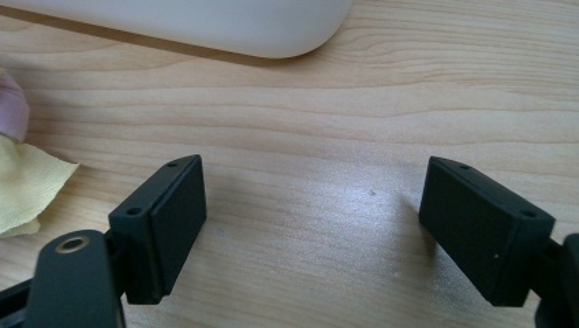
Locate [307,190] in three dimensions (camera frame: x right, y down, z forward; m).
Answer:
(0.007, 0.010, 0.106)

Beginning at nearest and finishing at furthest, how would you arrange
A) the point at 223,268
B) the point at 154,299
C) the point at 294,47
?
the point at 154,299, the point at 223,268, the point at 294,47

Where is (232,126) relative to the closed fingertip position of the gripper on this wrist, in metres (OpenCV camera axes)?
(-0.031, -0.021, 0.006)

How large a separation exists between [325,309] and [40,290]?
6.9 cm

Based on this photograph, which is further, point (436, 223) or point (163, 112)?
point (163, 112)

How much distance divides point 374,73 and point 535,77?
7.2 cm

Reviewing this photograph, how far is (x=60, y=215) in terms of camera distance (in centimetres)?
10.2

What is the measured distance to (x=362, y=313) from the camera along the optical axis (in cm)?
8.7

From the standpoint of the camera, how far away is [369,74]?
0.132m

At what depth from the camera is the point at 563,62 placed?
136mm

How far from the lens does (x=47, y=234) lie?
99 mm

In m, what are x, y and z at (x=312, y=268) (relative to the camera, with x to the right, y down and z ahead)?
(0.007, 0.033, 0.093)

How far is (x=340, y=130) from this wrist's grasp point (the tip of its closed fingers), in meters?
0.023

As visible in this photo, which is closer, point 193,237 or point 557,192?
point 193,237

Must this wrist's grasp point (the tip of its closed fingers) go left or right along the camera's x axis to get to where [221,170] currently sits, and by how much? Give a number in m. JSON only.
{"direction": "left", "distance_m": 0.034}

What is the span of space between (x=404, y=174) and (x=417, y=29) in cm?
8.3

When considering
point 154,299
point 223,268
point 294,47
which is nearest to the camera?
point 154,299

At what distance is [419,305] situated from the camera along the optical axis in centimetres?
8.8

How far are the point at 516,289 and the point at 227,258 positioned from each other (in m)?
0.075

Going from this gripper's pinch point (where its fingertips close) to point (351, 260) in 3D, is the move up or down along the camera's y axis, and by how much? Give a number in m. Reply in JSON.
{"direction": "down", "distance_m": 0.024}

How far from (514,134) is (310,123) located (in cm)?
8.1

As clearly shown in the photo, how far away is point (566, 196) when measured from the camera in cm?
10.5

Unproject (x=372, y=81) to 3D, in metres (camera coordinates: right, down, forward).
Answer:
(0.036, -0.036, 0.130)

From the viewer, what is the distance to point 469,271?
0.233ft

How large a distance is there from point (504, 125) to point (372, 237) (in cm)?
7.5

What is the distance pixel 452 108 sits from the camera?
12.3 centimetres

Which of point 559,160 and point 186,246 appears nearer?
point 186,246
